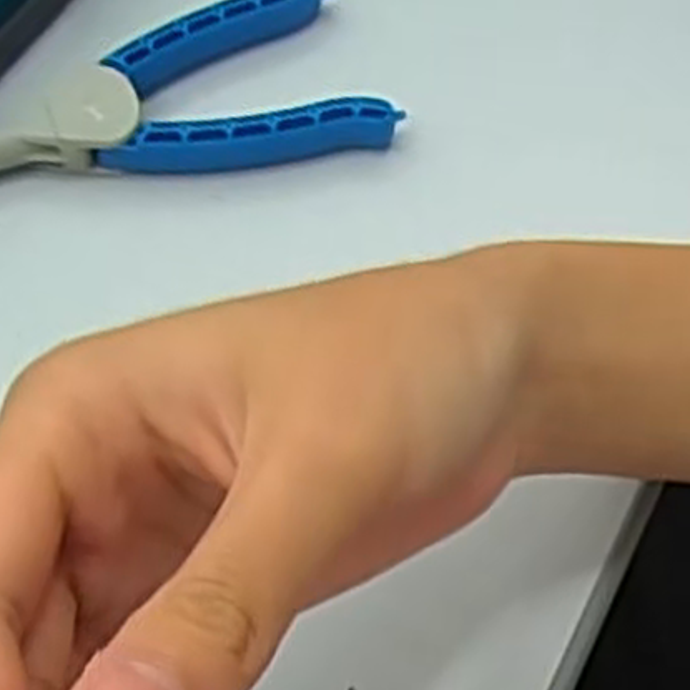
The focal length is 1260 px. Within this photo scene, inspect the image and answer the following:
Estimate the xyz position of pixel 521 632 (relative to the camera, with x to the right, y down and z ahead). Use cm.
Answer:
(4.1, 6.8, 29.5)

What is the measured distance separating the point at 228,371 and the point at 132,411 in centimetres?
1.7

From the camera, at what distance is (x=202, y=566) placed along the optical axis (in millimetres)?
184

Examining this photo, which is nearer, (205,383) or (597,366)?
(205,383)

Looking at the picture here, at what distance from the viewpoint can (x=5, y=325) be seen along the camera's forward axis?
0.354 metres

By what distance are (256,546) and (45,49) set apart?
0.859 ft

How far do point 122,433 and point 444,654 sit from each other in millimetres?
121

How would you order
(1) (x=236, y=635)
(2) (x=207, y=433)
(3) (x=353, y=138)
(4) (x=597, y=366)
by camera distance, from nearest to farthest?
(1) (x=236, y=635), (2) (x=207, y=433), (4) (x=597, y=366), (3) (x=353, y=138)

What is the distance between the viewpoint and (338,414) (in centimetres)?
19.4

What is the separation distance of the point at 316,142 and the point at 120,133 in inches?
2.26

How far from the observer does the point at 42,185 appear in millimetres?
371

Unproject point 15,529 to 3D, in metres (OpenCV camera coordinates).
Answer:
(-0.049, 0.028, 0.187)

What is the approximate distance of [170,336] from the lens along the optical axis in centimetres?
21.1

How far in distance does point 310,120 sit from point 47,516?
0.672 feet

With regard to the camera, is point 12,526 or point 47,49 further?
point 47,49

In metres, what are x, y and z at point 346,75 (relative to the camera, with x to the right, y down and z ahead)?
(0.001, -0.115, 0.541)

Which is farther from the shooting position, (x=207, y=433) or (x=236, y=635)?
(x=207, y=433)

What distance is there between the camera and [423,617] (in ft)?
0.966

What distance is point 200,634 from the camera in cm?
17.8

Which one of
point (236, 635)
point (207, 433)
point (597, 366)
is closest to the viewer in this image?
point (236, 635)

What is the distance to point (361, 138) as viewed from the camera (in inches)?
14.88

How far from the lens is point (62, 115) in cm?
36.9
